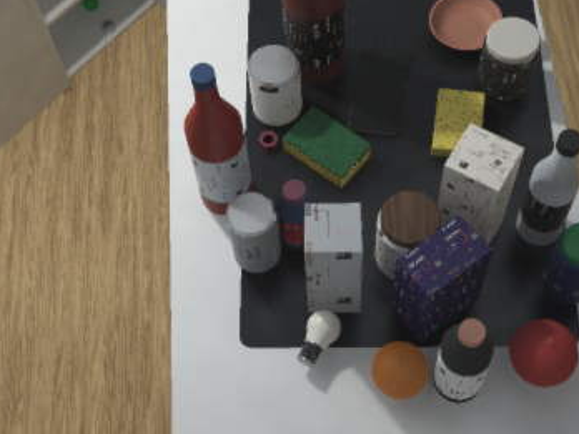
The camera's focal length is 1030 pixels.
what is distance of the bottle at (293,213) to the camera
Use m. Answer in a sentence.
The camera is 1.34 meters from the bottle at (293,213).
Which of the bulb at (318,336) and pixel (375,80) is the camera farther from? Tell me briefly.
Looks like pixel (375,80).
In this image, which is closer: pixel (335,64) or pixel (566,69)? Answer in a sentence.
Pixel (335,64) is closest.
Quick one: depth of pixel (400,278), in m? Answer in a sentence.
I'd say 1.27 meters.
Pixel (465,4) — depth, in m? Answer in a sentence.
The depth is 1.60 meters.
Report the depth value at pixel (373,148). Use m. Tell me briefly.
Close to 1.50 meters.
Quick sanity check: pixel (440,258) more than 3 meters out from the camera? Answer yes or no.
no
